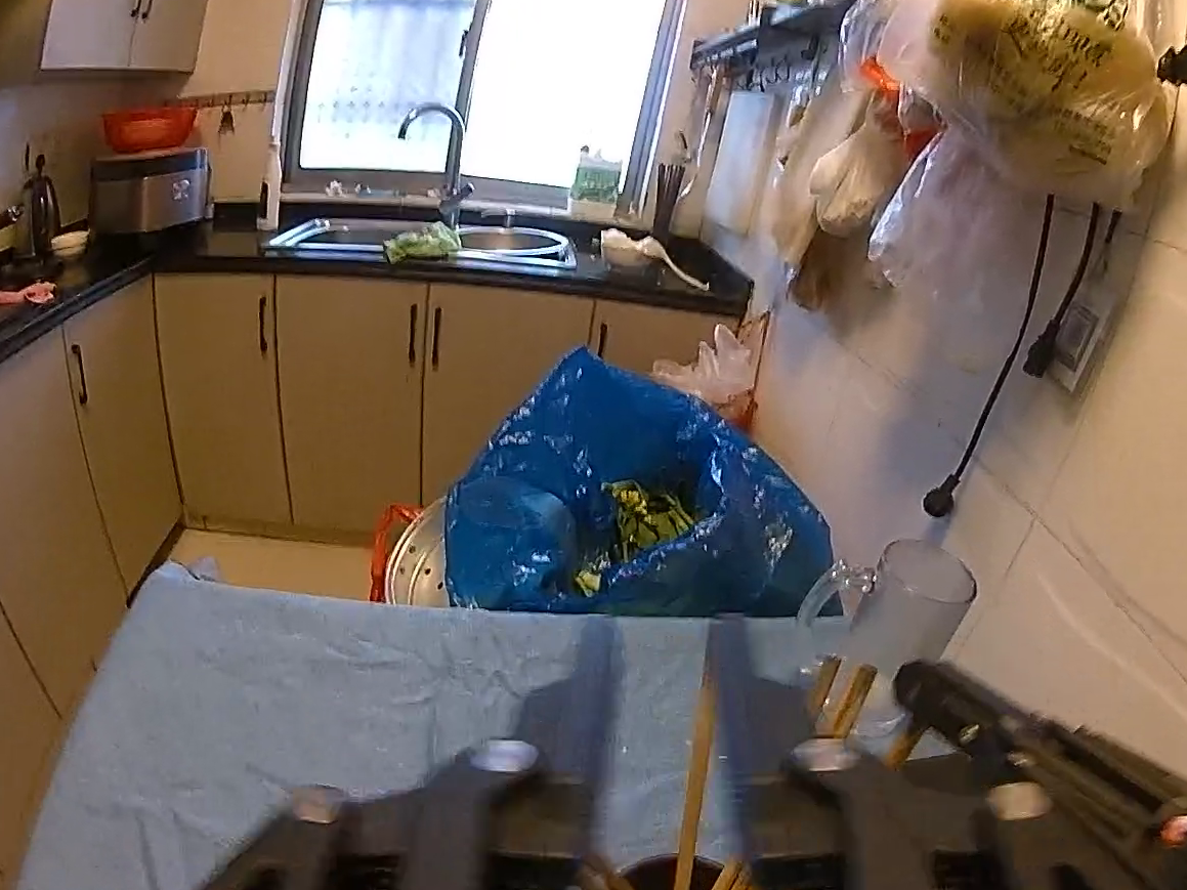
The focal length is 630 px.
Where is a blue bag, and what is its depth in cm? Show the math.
Pixel: (530, 511)
Opposite edges: (462, 477), (797, 487)
Apparent size = √((797 - 462)² + (487 - 477)²) = 335 px
Actual size ≈ 40.9 cm
Depth = focal length · actual size / apparent size = 630 · 40.9 / 335 = 76.9 cm
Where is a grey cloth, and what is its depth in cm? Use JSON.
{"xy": [222, 701], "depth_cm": 34.6}
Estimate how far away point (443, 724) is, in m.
0.396
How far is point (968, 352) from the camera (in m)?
0.597
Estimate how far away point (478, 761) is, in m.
0.077
